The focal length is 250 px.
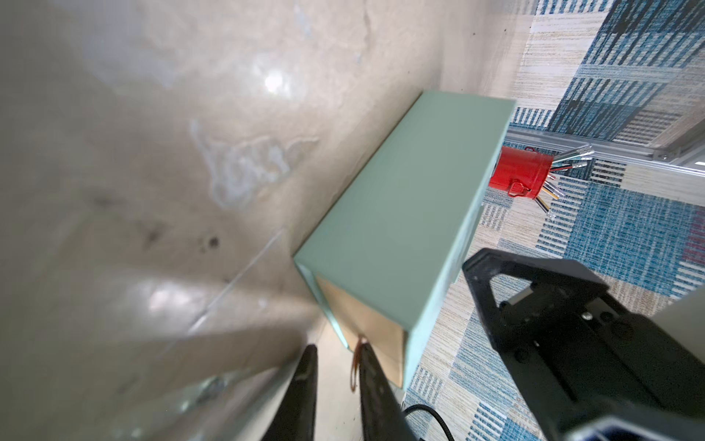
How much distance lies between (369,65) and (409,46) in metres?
0.03

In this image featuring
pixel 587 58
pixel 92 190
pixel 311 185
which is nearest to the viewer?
pixel 92 190

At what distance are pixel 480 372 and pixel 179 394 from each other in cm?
78.5

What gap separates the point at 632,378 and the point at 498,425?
66.5 cm

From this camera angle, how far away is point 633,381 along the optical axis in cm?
12.0

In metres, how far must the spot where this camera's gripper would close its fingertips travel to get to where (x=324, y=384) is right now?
0.04

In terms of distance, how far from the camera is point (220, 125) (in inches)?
1.50

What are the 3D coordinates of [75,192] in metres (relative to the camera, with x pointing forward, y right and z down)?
(0.027, -0.029, -0.002)

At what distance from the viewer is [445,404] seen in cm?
65.1

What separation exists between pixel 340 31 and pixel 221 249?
4.8 centimetres

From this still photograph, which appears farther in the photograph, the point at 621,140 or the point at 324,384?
the point at 621,140

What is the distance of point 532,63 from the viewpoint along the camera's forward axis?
542mm

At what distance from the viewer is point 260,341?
0.06 m

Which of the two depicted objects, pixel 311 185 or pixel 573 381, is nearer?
pixel 311 185

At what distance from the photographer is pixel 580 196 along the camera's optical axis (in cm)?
65.1

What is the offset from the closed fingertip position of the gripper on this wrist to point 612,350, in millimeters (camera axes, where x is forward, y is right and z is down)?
(34, 142, 16)

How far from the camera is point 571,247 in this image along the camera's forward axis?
2.073 feet

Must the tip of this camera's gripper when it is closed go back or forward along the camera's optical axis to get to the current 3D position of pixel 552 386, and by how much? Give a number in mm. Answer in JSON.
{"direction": "forward", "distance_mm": 42}

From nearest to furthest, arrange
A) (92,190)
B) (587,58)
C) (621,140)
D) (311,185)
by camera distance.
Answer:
(92,190) → (311,185) → (587,58) → (621,140)

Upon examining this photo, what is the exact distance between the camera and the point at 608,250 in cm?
60.1

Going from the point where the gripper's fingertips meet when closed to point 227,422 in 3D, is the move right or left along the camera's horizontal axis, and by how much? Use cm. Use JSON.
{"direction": "left", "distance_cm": 2.9}

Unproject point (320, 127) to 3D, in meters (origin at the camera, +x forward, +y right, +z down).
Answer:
(0.056, -0.005, -0.018)

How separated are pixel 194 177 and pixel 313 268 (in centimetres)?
3.3

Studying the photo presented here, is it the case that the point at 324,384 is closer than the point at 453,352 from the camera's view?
Yes

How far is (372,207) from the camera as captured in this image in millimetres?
69

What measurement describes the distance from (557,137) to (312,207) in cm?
89.6

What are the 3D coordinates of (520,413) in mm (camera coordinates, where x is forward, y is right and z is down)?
(579, 425, 441)
